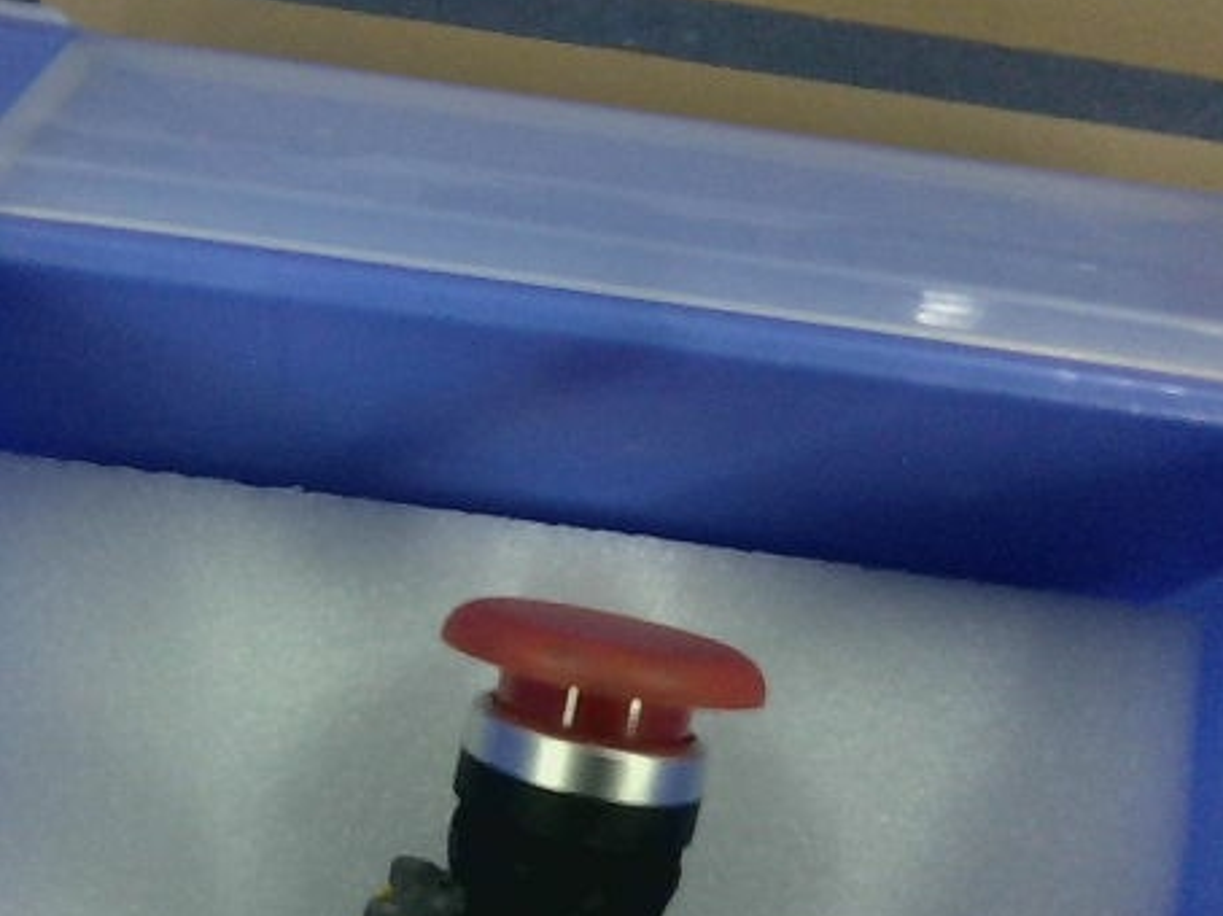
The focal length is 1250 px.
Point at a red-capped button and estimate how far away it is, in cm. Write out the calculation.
Position in the image: (588, 672)
Edge pixels: (455, 649), (754, 706)
Size in the image = √((754 − 455)² + (706 − 649)²) = 304 px
Actual size ≈ 3.6 cm
Depth = focal length × actual size ÷ size in the image = 1250 × 3.6 ÷ 304 = 14.8 cm
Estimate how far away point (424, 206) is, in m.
0.136
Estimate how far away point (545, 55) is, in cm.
19.9
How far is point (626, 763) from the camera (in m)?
0.137
